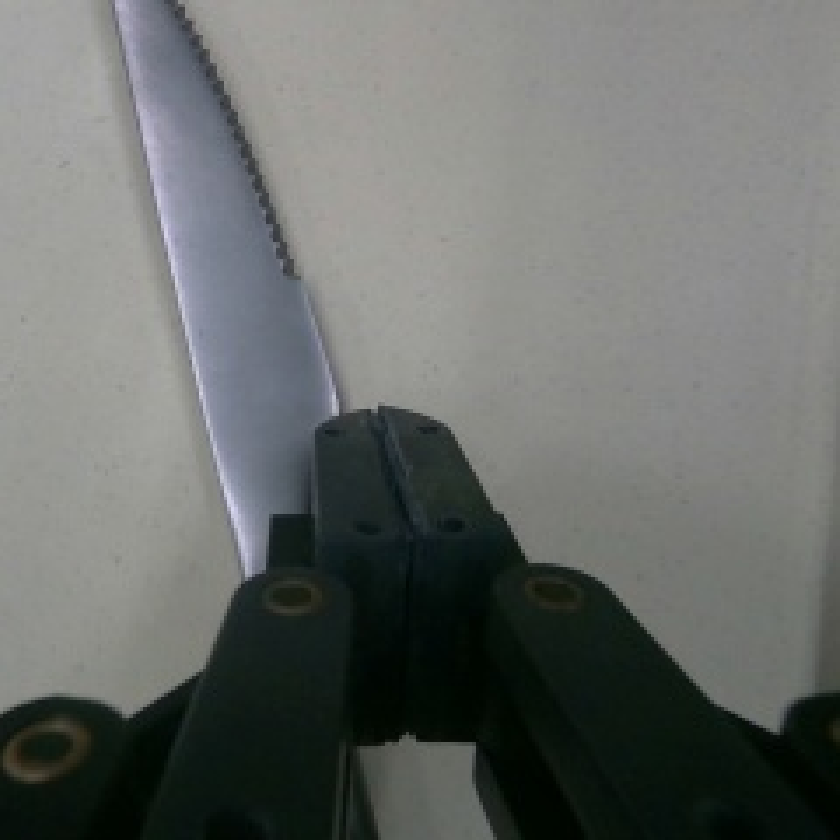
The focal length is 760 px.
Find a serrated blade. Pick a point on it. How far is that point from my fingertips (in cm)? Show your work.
Where the fingertips would meet: pixel (380, 470), depth ≈ 11.4 cm
Serrated blade: pixel (267, 386), depth ≈ 10.7 cm
Forward = object depth − fingertip depth = 10.7 − 11.4 = -0.7 cm
Right of the fingertips ≈ -1.6 cm
Down from the fingertips ≈ -1.2 cm
Distance = √(forward² + right² + down²) = √((-0.7)² + (-1.6)² + (-1.2)²) = 2.1 cm
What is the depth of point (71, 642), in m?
0.119
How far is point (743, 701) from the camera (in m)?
0.119
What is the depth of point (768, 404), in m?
0.127
